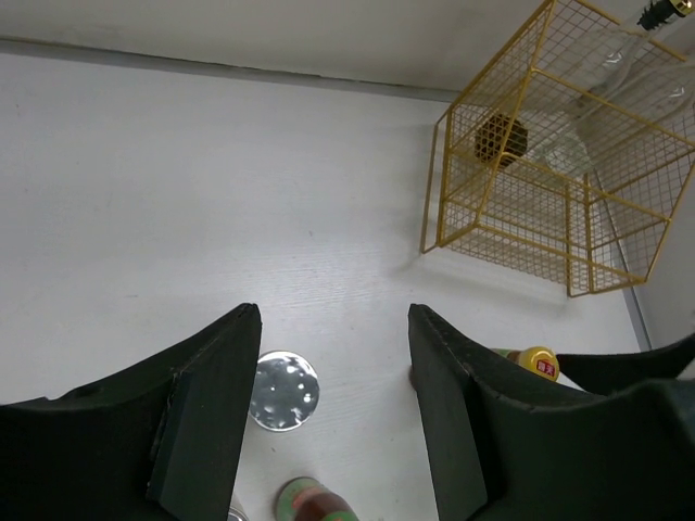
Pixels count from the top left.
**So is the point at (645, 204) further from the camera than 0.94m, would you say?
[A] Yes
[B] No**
[B] No

